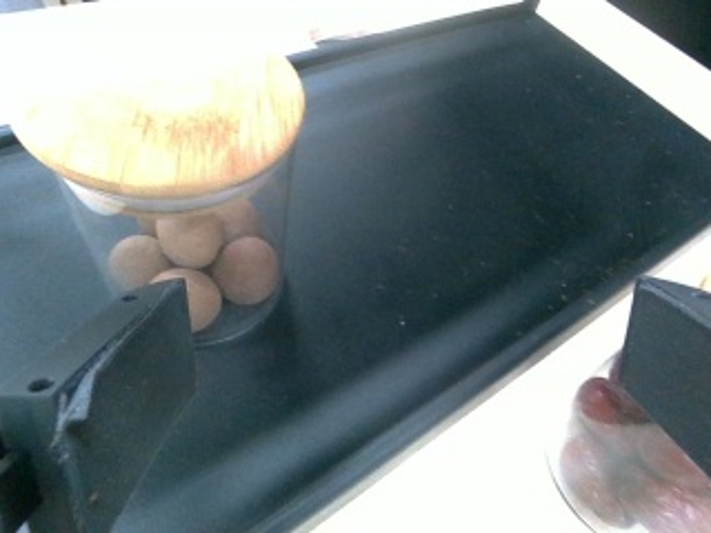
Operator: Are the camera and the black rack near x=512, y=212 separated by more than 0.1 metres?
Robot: Yes.
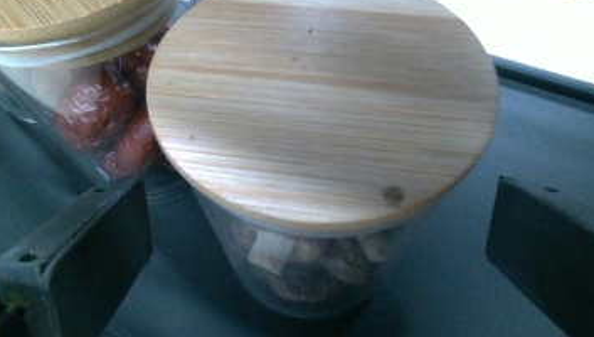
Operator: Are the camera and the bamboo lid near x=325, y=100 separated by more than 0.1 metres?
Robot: No.
